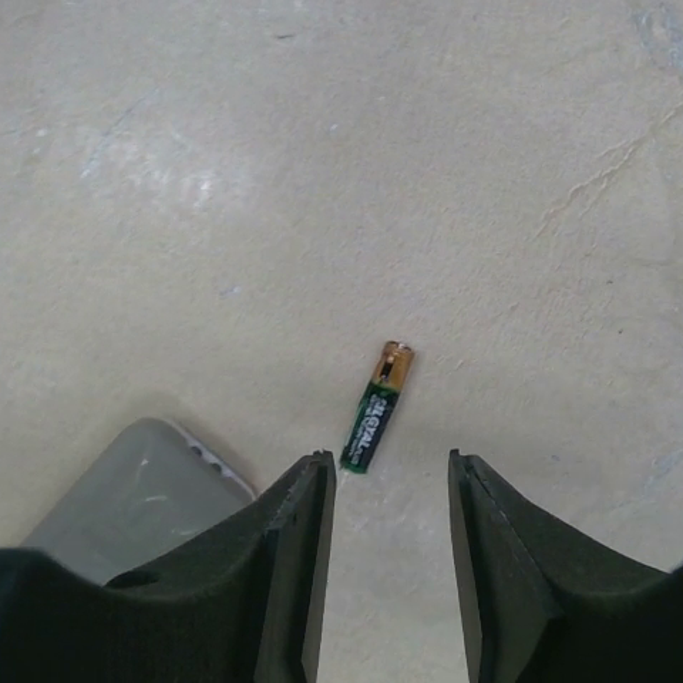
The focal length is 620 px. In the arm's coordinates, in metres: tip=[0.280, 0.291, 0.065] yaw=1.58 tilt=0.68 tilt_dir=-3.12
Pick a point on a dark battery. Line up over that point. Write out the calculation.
Dark battery: pixel (386, 384)
Going straight down, the gripper lands at: (394, 416)
Gap right in the picture: about -0.003 m
Gap up in the picture: about 0.010 m
Picture right, in the arm's axes = (cos(yaw), sin(yaw)) = (cos(1.58), sin(1.58)) = (-0.009, 1.000)
Picture up, in the arm's axes = (-sin(yaw), cos(yaw)) = (-1.000, -0.009)
Move = gap right * picture right + gap up * picture up = -0.003 * (-0.009, 1.000) + 0.010 * (-1.000, -0.009) = (-0.010, -0.003) m
Goal = tip + move = (0.280, 0.291) + (-0.010, -0.003) = (0.270, 0.288) m
Length of the move = sqrt((-0.010)^2 + (-0.003)^2) = 0.010 m
Already lined up (within 0.02 m)? 0.010 < 0.02, so yes
